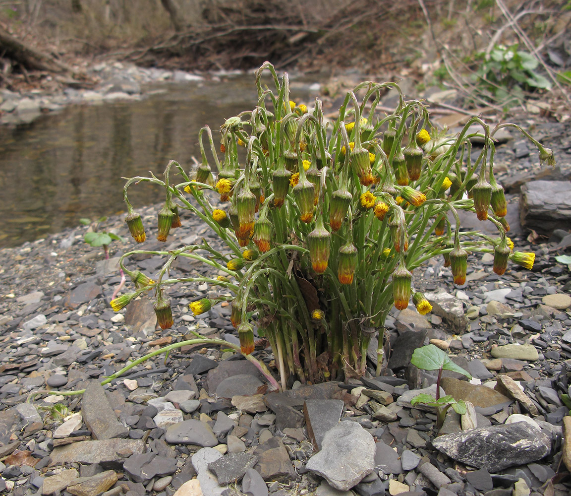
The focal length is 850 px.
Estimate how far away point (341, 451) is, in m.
0.375
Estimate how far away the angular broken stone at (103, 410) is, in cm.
42.5
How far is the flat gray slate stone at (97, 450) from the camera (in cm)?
40.0
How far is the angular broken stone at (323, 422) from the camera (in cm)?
40.1
